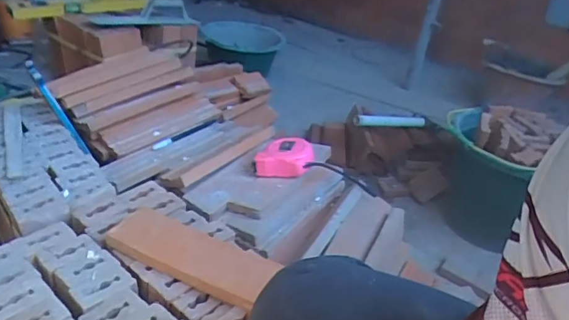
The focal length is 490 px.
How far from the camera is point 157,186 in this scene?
2.349ft

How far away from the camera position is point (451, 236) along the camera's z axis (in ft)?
3.466

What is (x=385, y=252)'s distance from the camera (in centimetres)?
74.6

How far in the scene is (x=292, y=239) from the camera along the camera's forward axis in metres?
0.741

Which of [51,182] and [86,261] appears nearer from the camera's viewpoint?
[86,261]

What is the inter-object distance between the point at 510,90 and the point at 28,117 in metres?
1.245

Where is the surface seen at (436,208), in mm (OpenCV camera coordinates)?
(352, 113, 1124)

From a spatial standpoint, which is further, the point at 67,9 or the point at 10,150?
the point at 67,9

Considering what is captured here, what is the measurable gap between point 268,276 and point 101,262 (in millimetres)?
197

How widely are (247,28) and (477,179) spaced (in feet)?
2.666

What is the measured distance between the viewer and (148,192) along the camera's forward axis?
0.702 metres

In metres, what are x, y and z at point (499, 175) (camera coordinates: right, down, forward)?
(0.495, 0.035, 1.119)

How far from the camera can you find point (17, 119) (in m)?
0.804

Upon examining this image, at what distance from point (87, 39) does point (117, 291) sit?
0.863 m

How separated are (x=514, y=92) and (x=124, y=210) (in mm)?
1184

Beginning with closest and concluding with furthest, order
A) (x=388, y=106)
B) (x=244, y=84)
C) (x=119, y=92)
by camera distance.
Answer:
(x=119, y=92), (x=244, y=84), (x=388, y=106)

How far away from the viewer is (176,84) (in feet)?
2.984

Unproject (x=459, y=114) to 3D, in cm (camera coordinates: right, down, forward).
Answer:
(38.6, -10.1, 107.2)

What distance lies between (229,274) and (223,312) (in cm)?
4.2

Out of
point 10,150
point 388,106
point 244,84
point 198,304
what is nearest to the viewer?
point 198,304

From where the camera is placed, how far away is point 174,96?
920mm

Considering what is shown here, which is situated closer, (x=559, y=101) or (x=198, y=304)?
(x=198, y=304)

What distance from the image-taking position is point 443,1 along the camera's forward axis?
5.403ft
